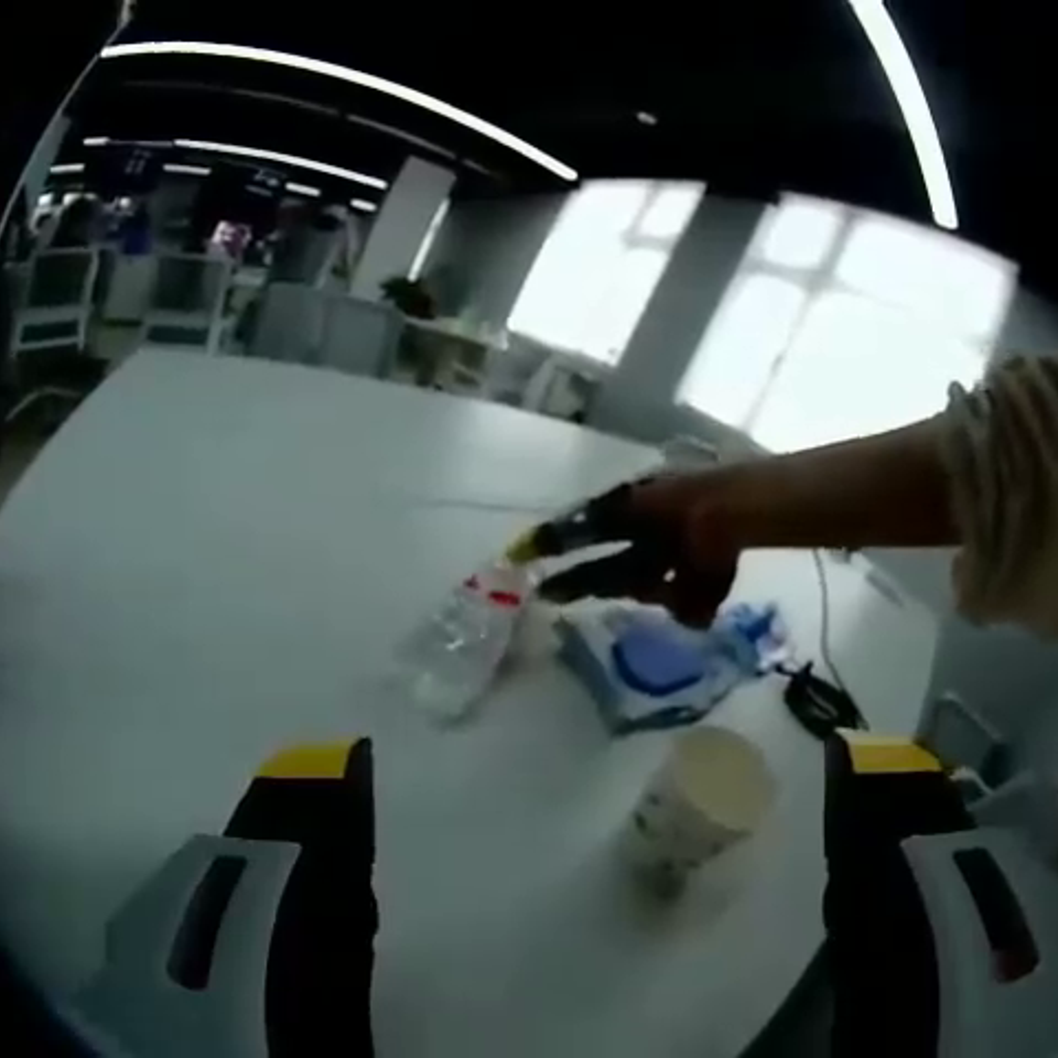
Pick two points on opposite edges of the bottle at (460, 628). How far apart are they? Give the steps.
Real span ≈ 5.6 cm
Edge pixels: (435, 610), (501, 659)
Span in the image = √((501 − 435)² + (659 − 610)²) = 82 px
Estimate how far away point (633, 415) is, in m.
3.25
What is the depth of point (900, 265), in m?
1.91
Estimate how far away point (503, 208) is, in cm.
449.3
